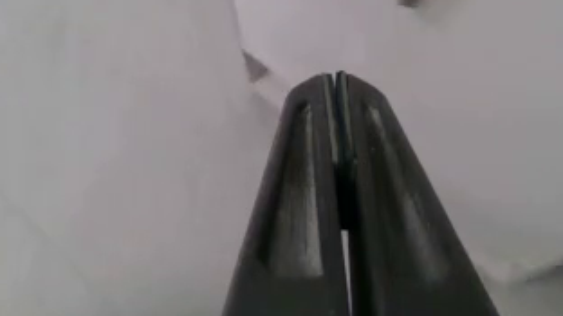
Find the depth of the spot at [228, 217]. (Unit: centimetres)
Approximately 93.8 centimetres
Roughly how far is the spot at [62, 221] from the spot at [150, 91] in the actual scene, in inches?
Approximately 10.2 inches
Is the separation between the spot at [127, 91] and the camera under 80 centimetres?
Nope
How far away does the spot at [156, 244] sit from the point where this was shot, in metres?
Approximately 0.947 metres
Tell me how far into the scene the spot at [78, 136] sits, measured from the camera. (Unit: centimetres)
Approximately 101.0 centimetres
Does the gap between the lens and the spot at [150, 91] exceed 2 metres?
Nope
